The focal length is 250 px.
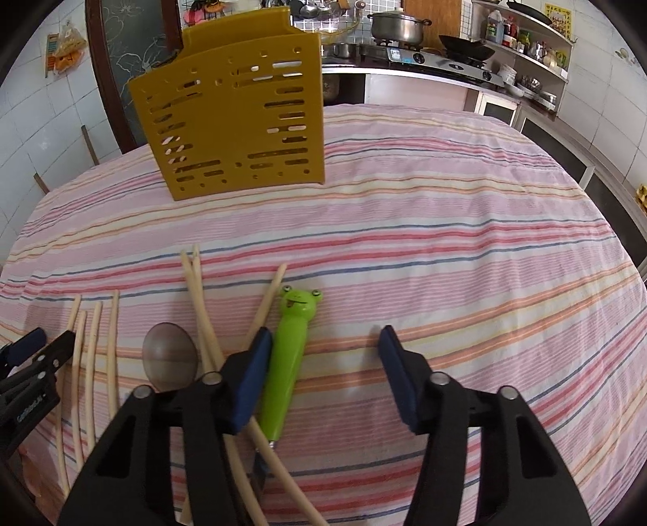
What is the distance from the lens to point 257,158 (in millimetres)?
186

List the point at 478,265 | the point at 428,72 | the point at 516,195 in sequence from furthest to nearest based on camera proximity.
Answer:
the point at 428,72
the point at 516,195
the point at 478,265

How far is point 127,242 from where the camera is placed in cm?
17.1

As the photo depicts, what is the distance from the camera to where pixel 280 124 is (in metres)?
0.165

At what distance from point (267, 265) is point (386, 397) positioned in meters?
0.102

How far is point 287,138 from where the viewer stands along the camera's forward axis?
0.179 meters

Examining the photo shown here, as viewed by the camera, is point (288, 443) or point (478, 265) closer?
point (288, 443)

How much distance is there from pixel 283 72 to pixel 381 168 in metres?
0.124

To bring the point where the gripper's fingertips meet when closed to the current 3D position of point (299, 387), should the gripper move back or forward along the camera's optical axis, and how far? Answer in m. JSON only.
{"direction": "back", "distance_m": 0.020}

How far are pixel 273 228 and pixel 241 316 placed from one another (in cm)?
6.7

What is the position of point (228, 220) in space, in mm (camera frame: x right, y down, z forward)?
(-73, -34, 179)

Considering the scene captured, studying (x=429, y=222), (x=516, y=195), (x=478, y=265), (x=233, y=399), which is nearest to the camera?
(x=233, y=399)

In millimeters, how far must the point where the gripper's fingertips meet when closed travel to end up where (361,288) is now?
33

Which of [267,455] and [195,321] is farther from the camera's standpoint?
[195,321]

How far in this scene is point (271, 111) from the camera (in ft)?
0.510

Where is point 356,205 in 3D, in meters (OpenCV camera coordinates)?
(0.024, -0.045, 0.184)

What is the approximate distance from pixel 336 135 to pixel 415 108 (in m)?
0.183

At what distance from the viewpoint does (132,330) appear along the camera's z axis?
4.88 inches

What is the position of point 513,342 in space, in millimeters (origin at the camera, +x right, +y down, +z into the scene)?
(114, 46, 113)

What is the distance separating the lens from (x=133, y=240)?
0.172 metres

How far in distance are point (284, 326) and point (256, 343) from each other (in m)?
0.020

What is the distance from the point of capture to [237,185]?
0.669 feet

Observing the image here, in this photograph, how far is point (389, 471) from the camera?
3.22 inches

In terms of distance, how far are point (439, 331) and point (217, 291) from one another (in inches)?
5.18

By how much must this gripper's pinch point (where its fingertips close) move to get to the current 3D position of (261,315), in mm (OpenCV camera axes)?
(-36, -9, 3)

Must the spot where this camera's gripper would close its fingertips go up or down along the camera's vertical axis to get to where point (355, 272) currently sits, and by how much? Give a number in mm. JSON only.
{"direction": "up", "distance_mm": 33}
